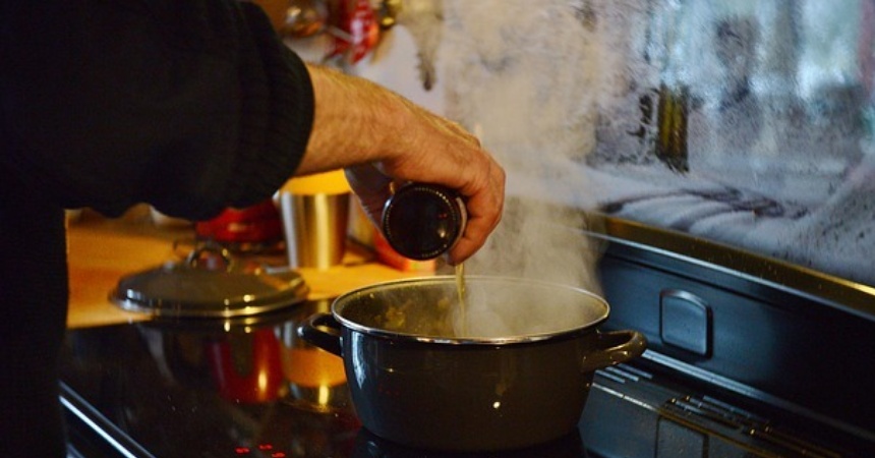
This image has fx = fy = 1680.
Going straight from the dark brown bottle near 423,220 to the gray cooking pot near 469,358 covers 0.12 meters.
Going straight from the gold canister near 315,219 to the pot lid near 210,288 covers 0.22 meters.
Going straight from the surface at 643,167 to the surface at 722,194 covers 0.11 meters.
